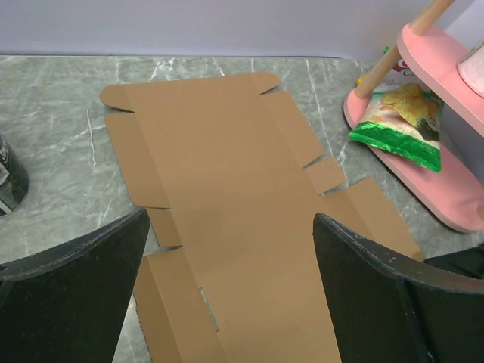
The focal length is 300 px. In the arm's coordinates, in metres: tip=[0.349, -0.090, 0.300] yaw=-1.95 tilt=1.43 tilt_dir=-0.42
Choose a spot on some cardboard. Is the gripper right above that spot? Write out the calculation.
Cardboard: pixel (214, 151)
Where the gripper would land: (172, 304)
Gap right in the image ≈ 0.037 m
Gap up in the image ≈ 0.250 m
Image right, in the arm's axes = (cos(yaw), sin(yaw)) = (cos(-1.95), sin(-1.95)) = (-0.370, -0.929)
Image up, in the arm's axes = (-sin(yaw), cos(yaw)) = (0.929, -0.370)
Move = gap right × image right + gap up × image up = 0.037 × (-0.370, -0.929) + 0.250 × (0.929, -0.370) = (0.219, -0.127) m
Target = tip + move = (0.349, -0.090) + (0.219, -0.127) = (0.568, -0.217) m
Distance to move = √(0.219² + (-0.127)²) = 0.253 m
Lined up (within 0.02 m)? 0.253 ≥ 0.02, so no
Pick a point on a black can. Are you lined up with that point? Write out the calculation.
Black can: pixel (13, 177)
Where the gripper would land: (172, 304)
Gap right in the image ≈ -0.210 m
Gap up in the image ≈ 0.121 m
Image right, in the arm's axes = (cos(yaw), sin(yaw)) = (cos(-1.95), sin(-1.95)) = (-0.370, -0.929)
Image up, in the arm's axes = (-sin(yaw), cos(yaw)) = (0.929, -0.370)
Move = gap right × image right + gap up × image up = -0.210 × (-0.370, -0.929) + 0.121 × (0.929, -0.370) = (0.190, 0.150) m
Target = tip + move = (0.349, -0.090) + (0.190, 0.150) = (0.539, 0.060) m
Distance to move = √(0.190² + 0.150²) = 0.242 m
Lined up (within 0.02 m)? 0.242 ≥ 0.02, so no
